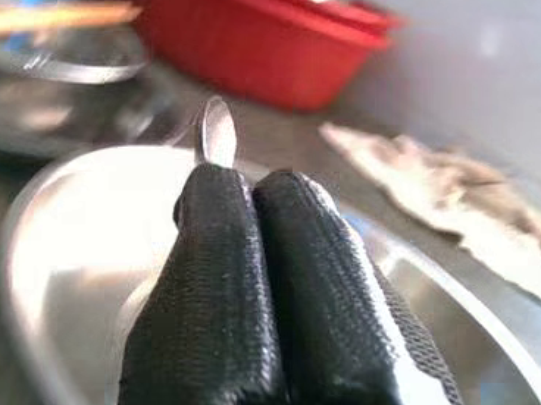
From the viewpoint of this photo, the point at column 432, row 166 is 54.4 cm away.
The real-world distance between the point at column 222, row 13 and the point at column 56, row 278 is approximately 33.0 cm.
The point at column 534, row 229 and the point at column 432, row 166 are 9.6 cm apart.
